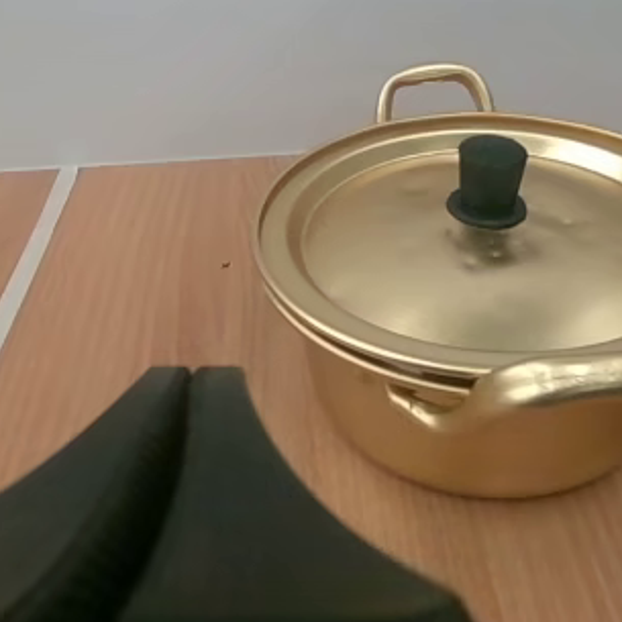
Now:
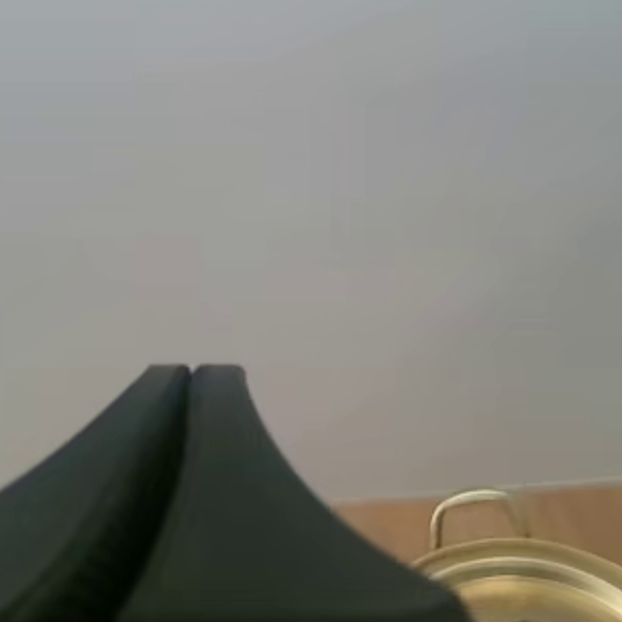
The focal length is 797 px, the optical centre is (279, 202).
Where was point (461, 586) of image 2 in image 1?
[411, 156]
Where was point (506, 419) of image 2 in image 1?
[472, 49]
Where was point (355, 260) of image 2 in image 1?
out of view
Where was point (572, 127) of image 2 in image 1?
out of view
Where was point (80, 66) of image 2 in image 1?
out of view
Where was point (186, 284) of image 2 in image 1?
out of view
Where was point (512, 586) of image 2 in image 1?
hidden
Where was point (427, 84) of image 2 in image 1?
out of view
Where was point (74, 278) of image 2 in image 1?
out of view
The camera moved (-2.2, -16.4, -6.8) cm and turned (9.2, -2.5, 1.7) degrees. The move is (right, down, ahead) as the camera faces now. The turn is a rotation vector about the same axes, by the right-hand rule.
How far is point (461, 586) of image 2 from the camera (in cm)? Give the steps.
Same point in image 1: (411, 156)
Lens distortion: small
Without the rotation = (411, 156) rotated by (-9.2, 2.5, -1.7) degrees = (448, 280)
Shift in y = 280 - 586 = -306 px
Pixels from centre = 280 - 202 = 78 px
Depth = (focal length * move down - pixels from centre * move ahead) / shift = (797 * (-16.4) - 78 * (-6.8)) / (-306) = (-13070.8 - (-530.4)) / (-306) = -12540.4 / (-306) = 41.0 cm
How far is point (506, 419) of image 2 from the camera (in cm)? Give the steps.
Same point in image 1: (472, 49)
Lens distortion: small
Without the rotation = (472, 49) rotated by (-9.2, 2.5, -1.7) degrees = (503, 172)
Shift in y = 172 - 419 = -247 px
Pixels from centre = 172 - 202 = -30 px
Depth = (focal length * move down - pixels from centre * move ahead) / shift = (797 * (-16.4) - (-30) * (-6.8)) / (-247) = (-13070.8 - 204) / (-247) = -13274.8 / (-247) = 53.7 cm
